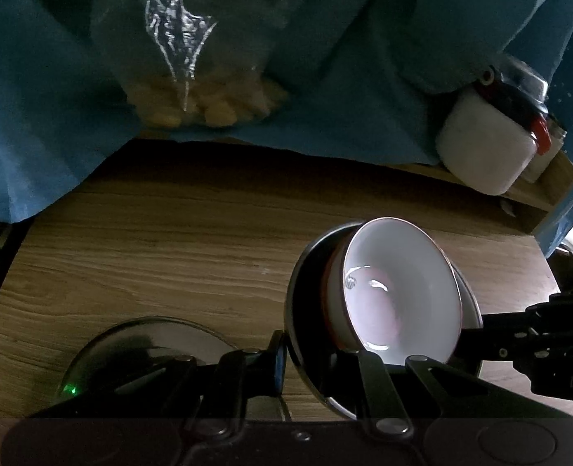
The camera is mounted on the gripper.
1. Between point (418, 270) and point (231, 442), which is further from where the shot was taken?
That's point (418, 270).
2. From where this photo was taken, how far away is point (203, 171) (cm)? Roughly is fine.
Looks like 34 cm.
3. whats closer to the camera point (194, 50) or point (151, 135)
Point (194, 50) is closest.
